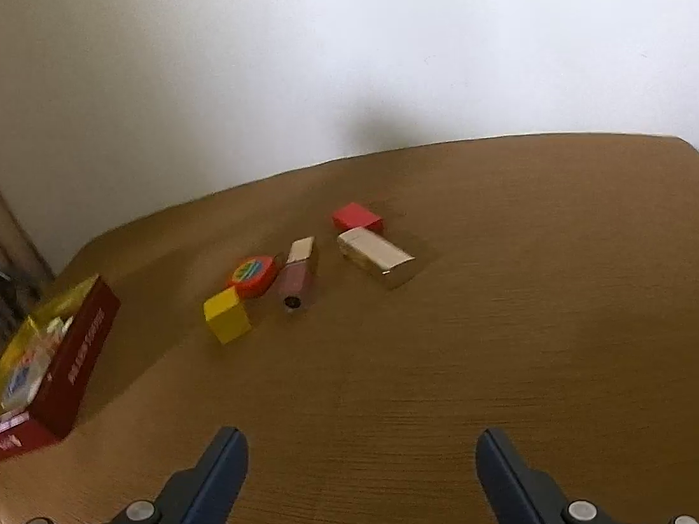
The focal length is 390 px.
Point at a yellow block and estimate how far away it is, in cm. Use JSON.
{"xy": [228, 318], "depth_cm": 32.1}
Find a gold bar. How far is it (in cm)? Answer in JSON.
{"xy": [375, 256], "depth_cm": 32.8}
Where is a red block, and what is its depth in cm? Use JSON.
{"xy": [358, 218], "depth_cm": 39.8}
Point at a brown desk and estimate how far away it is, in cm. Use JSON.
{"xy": [558, 344], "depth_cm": 23.5}
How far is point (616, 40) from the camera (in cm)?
35.8
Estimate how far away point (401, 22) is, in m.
0.422
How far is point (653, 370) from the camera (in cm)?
19.6
